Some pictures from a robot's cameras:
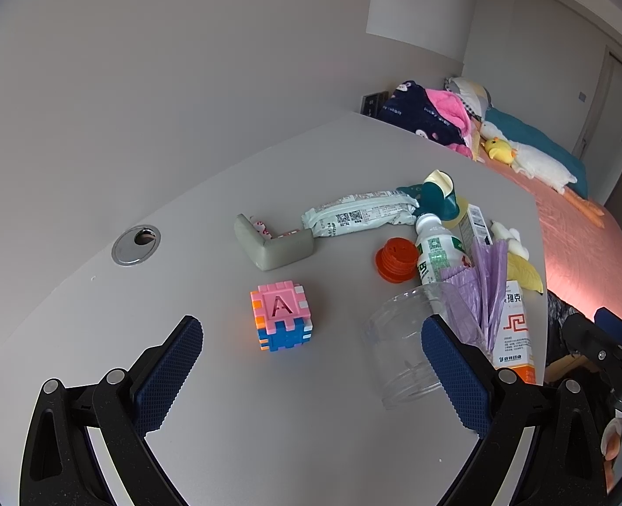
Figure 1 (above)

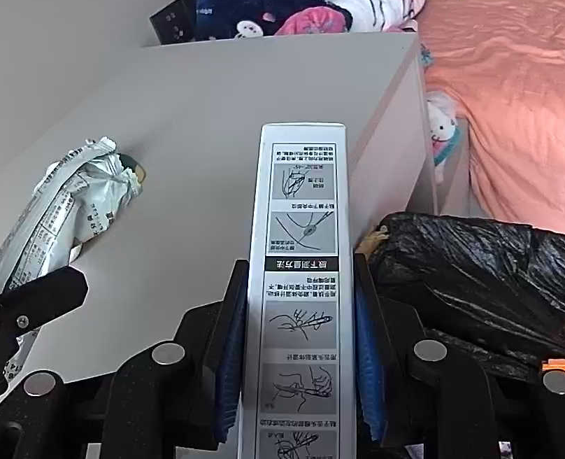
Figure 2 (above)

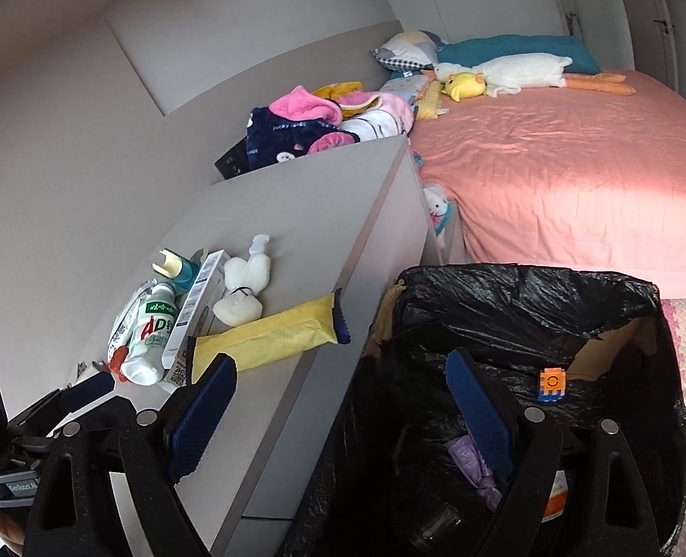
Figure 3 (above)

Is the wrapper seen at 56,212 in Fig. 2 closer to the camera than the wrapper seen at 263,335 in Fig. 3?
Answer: Yes.
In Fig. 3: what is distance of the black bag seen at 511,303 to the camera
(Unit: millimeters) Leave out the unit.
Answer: 291
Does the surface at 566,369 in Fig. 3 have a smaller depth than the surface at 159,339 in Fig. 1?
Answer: No.
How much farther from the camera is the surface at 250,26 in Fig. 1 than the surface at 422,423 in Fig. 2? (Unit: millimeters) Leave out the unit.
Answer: 190
